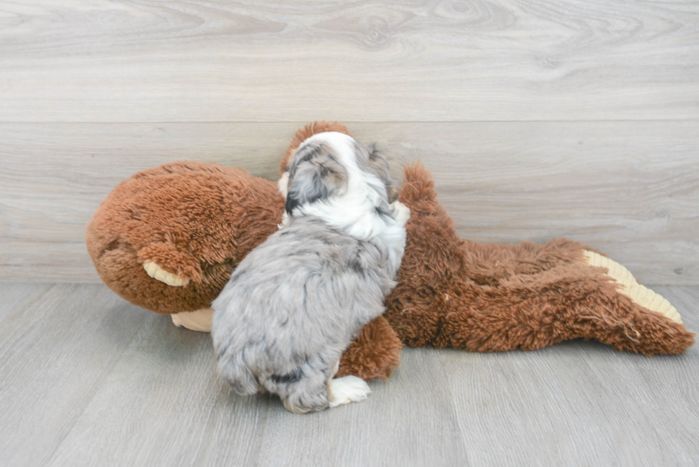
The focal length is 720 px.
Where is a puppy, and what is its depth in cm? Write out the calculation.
Pixel: (314, 278)
Endpoints: (269, 391), (363, 145)
Size in the image = sqrt((363 - 269)^2 + (391 - 145)^2) = 263 px
Physical size ≈ 23.3 cm
Depth = focal length * physical size / size in the image = 720 * 23.3 / 263 = 63.8 cm
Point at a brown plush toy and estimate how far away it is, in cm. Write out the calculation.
Pixel: (429, 297)
Endpoints: (90, 224), (681, 323)
Size in the image = sqrt((681 - 90)^2 + (323 - 224)^2) = 599 px
Physical size ≈ 59.7 cm
Depth = focal length * physical size / size in the image = 720 * 59.7 / 599 = 71.8 cm
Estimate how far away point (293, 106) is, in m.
0.776
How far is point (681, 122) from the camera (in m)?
0.781
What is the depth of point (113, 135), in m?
0.792
